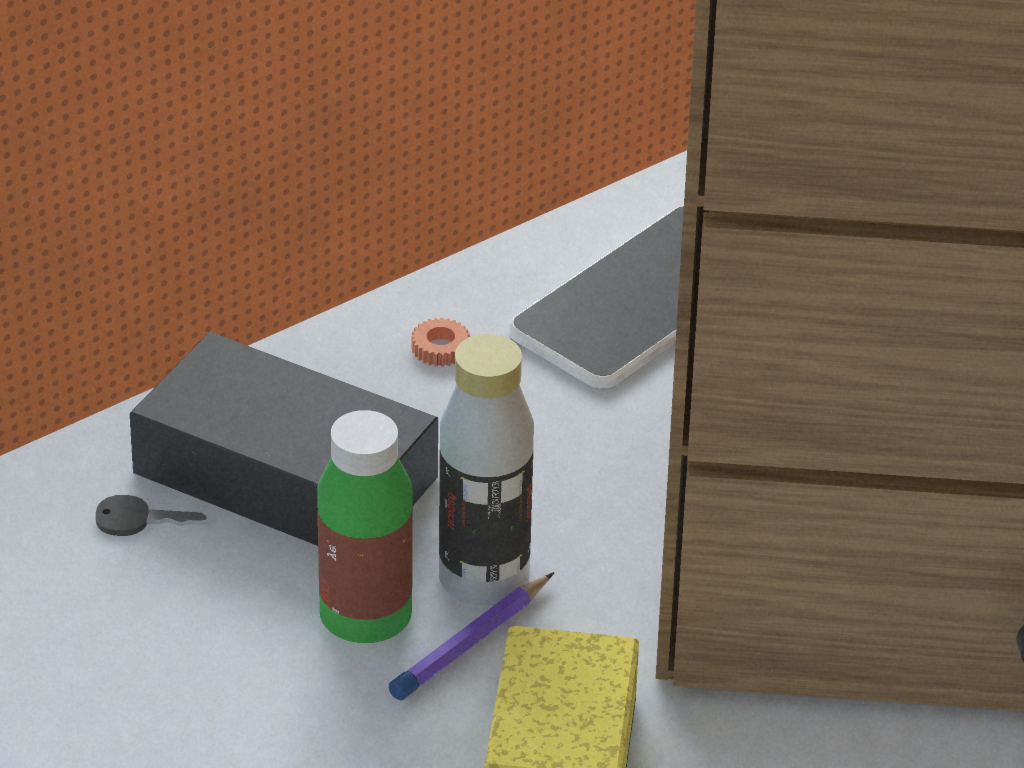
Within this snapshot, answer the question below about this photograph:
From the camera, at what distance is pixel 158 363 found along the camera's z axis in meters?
2.438

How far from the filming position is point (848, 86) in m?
1.518

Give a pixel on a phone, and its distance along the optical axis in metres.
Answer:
(611, 309), 1.944 metres

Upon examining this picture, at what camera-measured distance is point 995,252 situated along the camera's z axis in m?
1.565

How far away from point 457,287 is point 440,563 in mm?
222

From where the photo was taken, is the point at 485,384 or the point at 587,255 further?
the point at 587,255

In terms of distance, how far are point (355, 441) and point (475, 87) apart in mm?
807

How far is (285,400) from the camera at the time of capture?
1836mm

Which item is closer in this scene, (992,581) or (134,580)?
(992,581)

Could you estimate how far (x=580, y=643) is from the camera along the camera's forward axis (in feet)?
5.617

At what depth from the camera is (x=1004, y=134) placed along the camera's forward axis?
1.526 meters

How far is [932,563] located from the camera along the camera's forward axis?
66.03 inches

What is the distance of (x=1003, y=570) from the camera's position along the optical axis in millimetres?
1676

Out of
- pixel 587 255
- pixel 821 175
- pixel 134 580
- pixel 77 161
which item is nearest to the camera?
pixel 821 175

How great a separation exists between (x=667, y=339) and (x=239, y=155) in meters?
0.530

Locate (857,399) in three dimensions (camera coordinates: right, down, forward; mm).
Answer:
(146, 7, 1621)

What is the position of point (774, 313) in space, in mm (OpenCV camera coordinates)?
(109, -29, 1595)

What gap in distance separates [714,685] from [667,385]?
0.223m

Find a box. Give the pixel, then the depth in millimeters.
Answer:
[260, 433], 1817 millimeters
